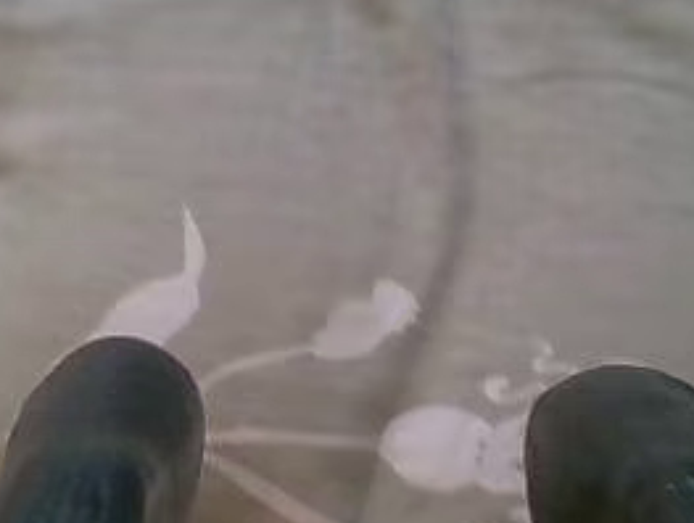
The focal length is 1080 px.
How far back from the lens is the spot at pixel <262, 149>?
[A] 0.29m
[B] 0.09m
[C] 0.16m
[D] 0.05m
A

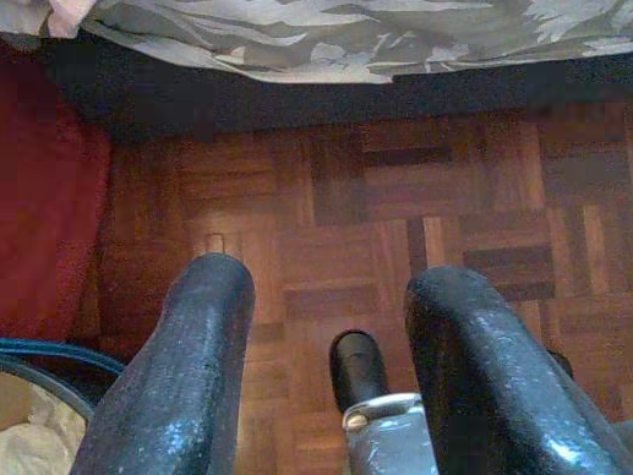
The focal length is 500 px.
How far back from the lens is the spot at pixel <443, 342>?
[A] 0.20m
[B] 0.13m
[C] 0.31m
[D] 0.08m
D

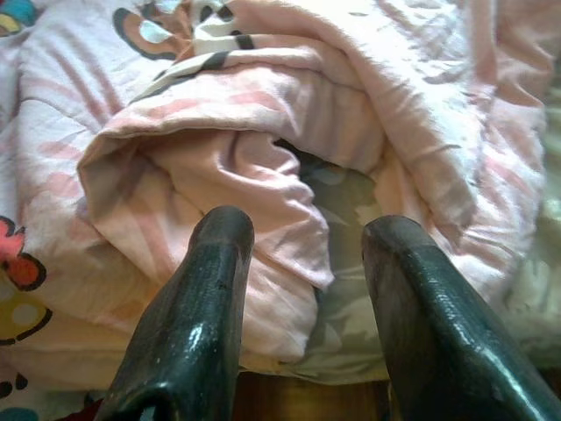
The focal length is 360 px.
How far back from the lens is the spot at pixel <56, 182>?
[A] 0.11m
[B] 0.21m
[C] 0.39m
[D] 0.74m
B

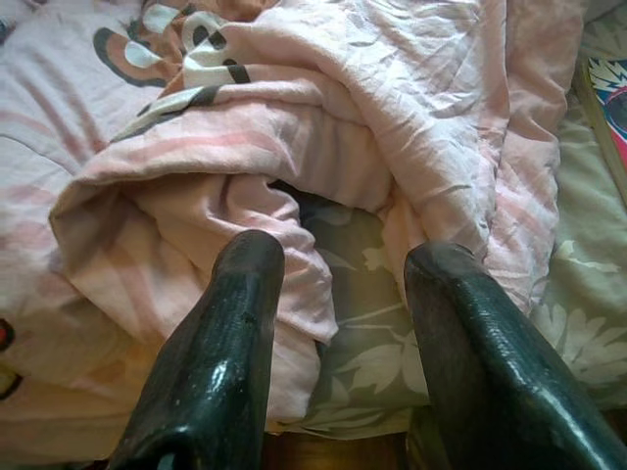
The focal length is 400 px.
How far back from the lens is the spot at pixel <199, 310>?
[A] 0.07m
[B] 0.04m
A

